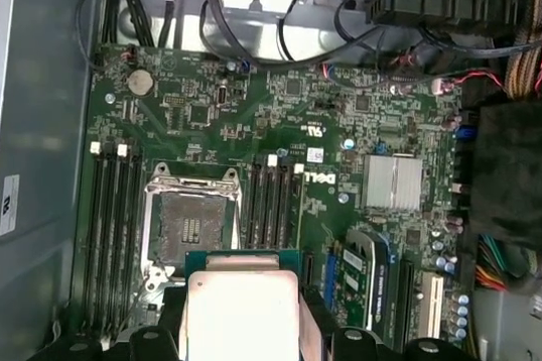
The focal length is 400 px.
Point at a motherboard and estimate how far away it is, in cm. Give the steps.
Location: (213, 154)
Edge pixels: (81, 189), (450, 215)
Span in pixels = sqrt((450 - 81)^2 + (215 - 189)^2) = 370 px
Real span ≈ 30.2 cm
Depth = focal length * real span / span in pixels = 400 * 30.2 / 370 = 32.6 cm
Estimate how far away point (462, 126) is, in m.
0.327
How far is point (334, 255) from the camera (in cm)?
31.5
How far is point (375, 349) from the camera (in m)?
0.103
